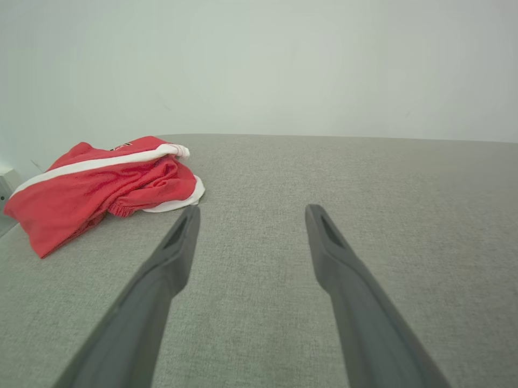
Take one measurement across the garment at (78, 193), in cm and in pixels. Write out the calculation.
Actual size ~ 19.3 cm
Edges: (13, 217), (189, 155)
Size in pixels = sqrt((189 - 13)**2 + (217 - 155)**2) = 187 px
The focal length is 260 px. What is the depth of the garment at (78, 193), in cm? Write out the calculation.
Distance from the camera = focal length * actual size / size in pixels = 260 * 19.3 / 187 = 26.8 cm
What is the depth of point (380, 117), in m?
0.590
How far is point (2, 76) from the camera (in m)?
0.640
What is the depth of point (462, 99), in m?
0.547
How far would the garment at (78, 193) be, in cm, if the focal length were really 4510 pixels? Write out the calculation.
Distance from the camera = focal length * actual size / size in pixels = 4510 * 19.3 / 187 = 465.5 cm
